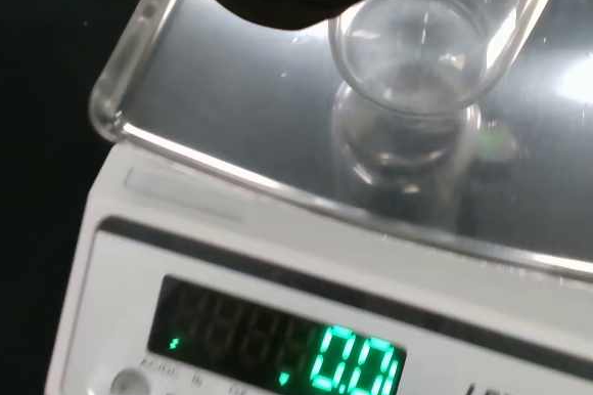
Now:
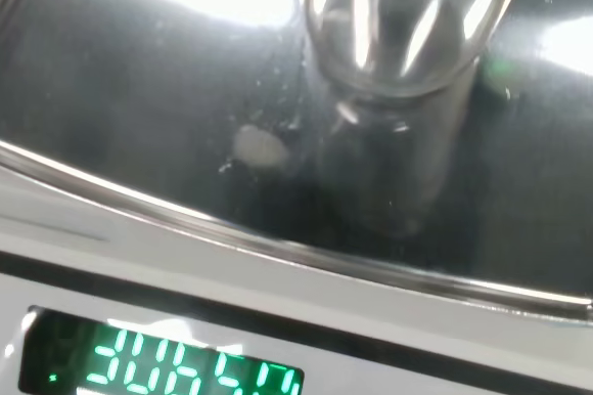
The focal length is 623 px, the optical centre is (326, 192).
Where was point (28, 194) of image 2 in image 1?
[170, 177]
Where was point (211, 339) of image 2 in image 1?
[322, 314]
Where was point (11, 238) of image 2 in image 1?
[153, 214]
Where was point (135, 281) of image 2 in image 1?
[259, 259]
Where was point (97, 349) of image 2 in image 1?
[218, 319]
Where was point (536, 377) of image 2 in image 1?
out of view
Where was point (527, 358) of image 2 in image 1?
out of view
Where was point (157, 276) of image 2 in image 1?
[279, 255]
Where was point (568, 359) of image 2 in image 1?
out of view
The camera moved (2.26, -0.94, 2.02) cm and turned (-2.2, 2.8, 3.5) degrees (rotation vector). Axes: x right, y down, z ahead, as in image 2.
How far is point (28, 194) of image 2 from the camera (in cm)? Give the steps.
In image 1: (170, 177)
Lens distortion: small
Corrected for the turn = (170, 177) rotated by (2.2, -2.8, -3.5) degrees = (136, 163)
Shift in x = 136 - 28 = 108 px
Pixels from centre = 136 - 326 = -190 px
Depth = (focal length * move right - pixels from centre * move ahead) / shift = (623 * 2.26 - (-190) * 2.02) / 108 = (1407.98 - (-383.8)) / 108 = 1791.78 / 108 = 16.6 cm
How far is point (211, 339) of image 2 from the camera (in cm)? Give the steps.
In image 1: (322, 314)
Lens distortion: small
Corrected for the turn = (322, 314) rotated by (2.2, -2.8, -3.5) degrees = (298, 290)
Shift in x = 298 - 211 = 87 px
Pixels from centre = 298 - 326 = -28 px
Depth = (focal length * move right - pixels from centre * move ahead) / shift = (623 * 2.26 - (-28) * 2.02) / 87 = (1407.98 - (-56.56)) / 87 = 1464.54 / 87 = 16.8 cm
